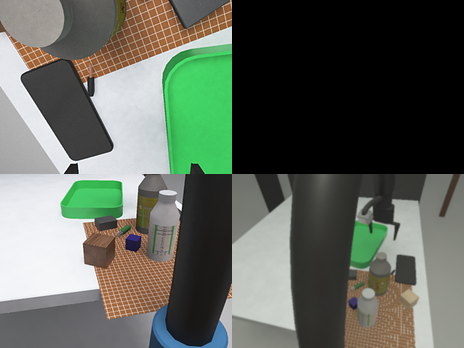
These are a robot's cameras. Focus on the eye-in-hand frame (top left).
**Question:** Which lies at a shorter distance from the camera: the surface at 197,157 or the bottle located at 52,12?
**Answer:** The bottle located at 52,12

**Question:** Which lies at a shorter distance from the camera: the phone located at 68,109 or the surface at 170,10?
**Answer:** The surface at 170,10

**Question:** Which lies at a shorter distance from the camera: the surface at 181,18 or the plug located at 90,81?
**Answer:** The surface at 181,18

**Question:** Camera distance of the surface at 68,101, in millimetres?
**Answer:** About 271mm

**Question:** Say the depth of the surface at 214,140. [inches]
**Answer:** About 10.8in

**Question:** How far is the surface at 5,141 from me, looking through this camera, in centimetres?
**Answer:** About 127.9cm

